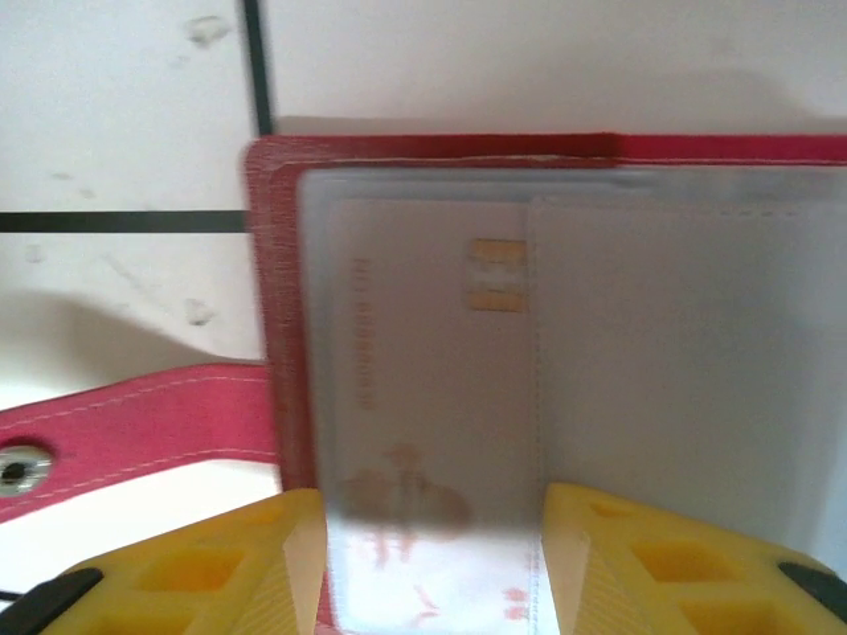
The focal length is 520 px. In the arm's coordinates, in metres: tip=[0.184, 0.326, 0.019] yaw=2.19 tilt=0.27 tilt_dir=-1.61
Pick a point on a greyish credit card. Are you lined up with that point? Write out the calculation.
Greyish credit card: at (424, 357)
Spot straight below the gripper: (436, 509)
Error right in the image: about -0.001 m
Error up in the image: about 0.029 m
Image right, in the arm's axes = (cos(yaw), sin(yaw)) = (cos(2.19), sin(2.19)) = (-0.580, 0.814)
Image up, in the arm's axes = (-sin(yaw), cos(yaw)) = (-0.814, -0.580)
Move = error right * image right + error up * image up = -0.001 * (-0.580, 0.814) + 0.029 * (-0.814, -0.580) = (-0.023, -0.018) m
New position = tip + move = (0.184, 0.326) + (-0.023, -0.018) = (0.161, 0.308) m
Distance to move = sqrt((-0.023)^2 + (-0.018)^2) = 0.029 m
Lined up (within 0.02 m)? 0.029 >= 0.02, so no
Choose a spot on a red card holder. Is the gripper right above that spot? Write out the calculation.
Red card holder: at (271, 278)
Spot straight below the gripper: (436, 509)
Error right in the image: about -0.028 m
Error up in the image: about 0.042 m
Image right, in the arm's axes = (cos(yaw), sin(yaw)) = (cos(2.19), sin(2.19)) = (-0.580, 0.814)
Image up, in the arm's axes = (-sin(yaw), cos(yaw)) = (-0.814, -0.580)
Move = error right * image right + error up * image up = -0.028 * (-0.580, 0.814) + 0.042 * (-0.814, -0.580) = (-0.018, -0.047) m
New position = tip + move = (0.184, 0.326) + (-0.018, -0.047) = (0.166, 0.279) m
Distance to move = sqrt((-0.018)^2 + (-0.047)^2) = 0.050 m
Lined up (within 0.02 m)? 0.050 >= 0.02, so no
